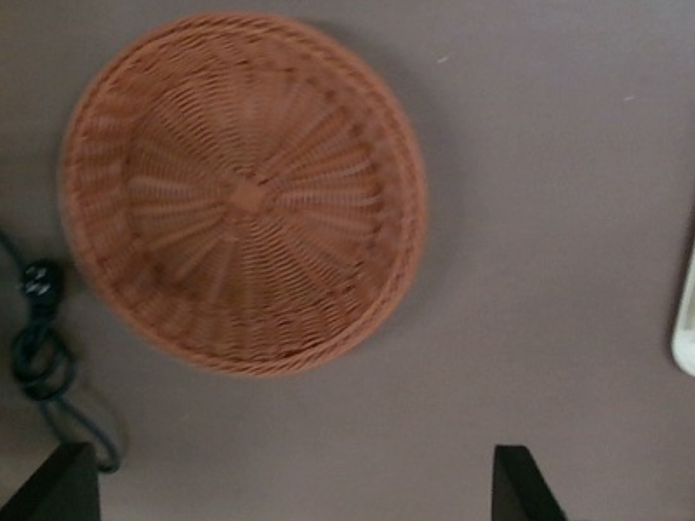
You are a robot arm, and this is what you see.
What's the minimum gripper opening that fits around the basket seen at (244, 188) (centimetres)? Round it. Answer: 29
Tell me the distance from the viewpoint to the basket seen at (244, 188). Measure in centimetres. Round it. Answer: 57
